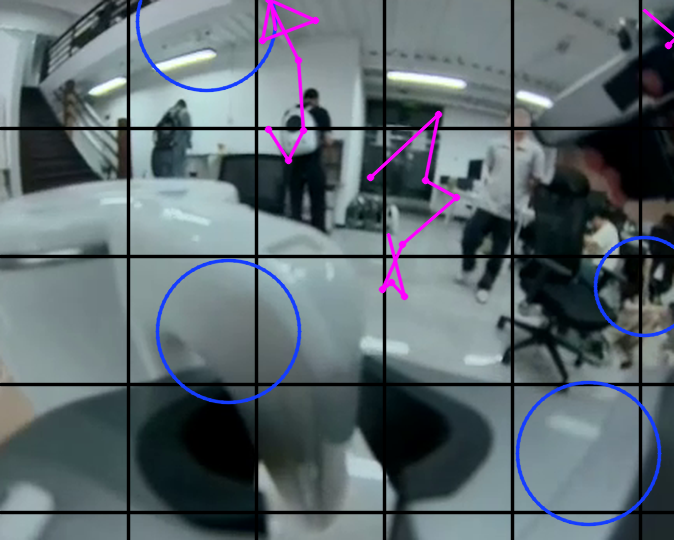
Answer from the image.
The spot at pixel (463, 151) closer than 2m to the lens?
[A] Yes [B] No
[B] No
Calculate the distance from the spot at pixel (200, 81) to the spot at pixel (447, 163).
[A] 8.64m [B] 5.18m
[B] 5.18m
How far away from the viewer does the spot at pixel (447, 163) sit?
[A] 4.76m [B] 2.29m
[A] 4.76m
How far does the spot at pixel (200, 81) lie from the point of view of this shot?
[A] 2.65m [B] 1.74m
[A] 2.65m
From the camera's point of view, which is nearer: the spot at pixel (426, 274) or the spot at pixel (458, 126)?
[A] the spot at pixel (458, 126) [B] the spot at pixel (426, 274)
[B] the spot at pixel (426, 274)
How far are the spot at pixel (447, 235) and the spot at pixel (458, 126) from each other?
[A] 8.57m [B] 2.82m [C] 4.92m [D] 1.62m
[B] 2.82m
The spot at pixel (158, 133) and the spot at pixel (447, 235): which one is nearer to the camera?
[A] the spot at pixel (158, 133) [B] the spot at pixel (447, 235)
[A] the spot at pixel (158, 133)
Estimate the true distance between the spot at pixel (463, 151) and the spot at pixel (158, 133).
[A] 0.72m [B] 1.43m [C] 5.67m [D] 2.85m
[C] 5.67m
